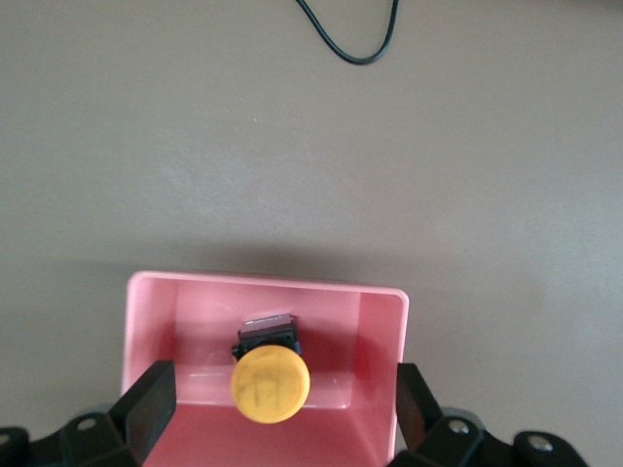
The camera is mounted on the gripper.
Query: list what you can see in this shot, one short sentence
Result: A pink bin holding a round yellow piece and a small black part, two black gripper fingers, and a dark cable on a grey surface.
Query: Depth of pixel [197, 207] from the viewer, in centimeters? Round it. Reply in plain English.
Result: 25 cm.
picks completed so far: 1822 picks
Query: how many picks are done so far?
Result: 1822 picks
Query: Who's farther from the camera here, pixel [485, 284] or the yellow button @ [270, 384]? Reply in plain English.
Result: The more distant is pixel [485, 284].
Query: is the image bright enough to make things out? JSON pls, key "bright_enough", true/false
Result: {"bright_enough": true}
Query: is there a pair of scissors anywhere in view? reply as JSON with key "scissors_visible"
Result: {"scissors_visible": false}
